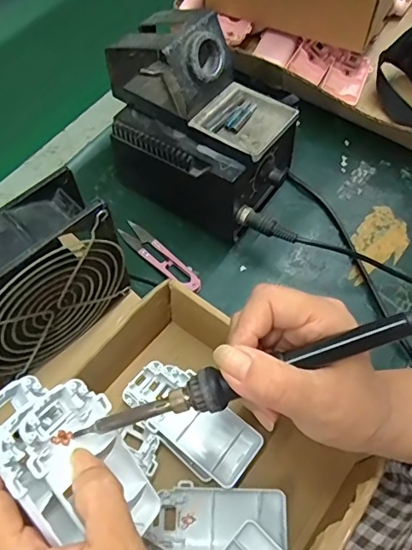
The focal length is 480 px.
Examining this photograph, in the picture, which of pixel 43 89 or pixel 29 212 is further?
pixel 43 89

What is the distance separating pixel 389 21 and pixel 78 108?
529 mm

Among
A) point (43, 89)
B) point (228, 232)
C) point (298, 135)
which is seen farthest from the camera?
point (43, 89)

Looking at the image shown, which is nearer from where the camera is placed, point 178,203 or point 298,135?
point 178,203

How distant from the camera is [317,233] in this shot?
483mm

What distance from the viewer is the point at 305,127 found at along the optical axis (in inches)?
21.53

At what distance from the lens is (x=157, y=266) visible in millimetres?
449

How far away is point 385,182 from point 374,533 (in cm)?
34.4

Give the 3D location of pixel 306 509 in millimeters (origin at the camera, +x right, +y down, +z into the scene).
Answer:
(75, 174, 357)

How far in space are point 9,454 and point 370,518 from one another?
0.251 metres

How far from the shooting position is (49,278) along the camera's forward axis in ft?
0.934

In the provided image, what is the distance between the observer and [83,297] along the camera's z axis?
32.5cm

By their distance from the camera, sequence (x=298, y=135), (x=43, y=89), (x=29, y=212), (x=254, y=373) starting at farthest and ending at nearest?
(x=43, y=89) → (x=298, y=135) → (x=29, y=212) → (x=254, y=373)

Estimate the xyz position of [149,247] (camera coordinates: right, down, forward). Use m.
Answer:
(-0.055, -0.027, 0.461)

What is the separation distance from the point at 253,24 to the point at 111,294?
42.6 cm

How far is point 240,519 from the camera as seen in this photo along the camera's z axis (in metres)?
0.347

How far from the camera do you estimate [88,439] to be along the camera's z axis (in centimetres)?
26.3

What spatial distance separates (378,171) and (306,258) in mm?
147

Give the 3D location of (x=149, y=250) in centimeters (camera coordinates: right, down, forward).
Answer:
(-5.4, -2.4, 45.9)

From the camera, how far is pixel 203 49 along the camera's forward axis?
393 mm

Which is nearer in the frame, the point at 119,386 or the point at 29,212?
the point at 29,212

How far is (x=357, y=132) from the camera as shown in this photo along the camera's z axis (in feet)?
1.806

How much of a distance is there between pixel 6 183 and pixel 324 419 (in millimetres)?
401
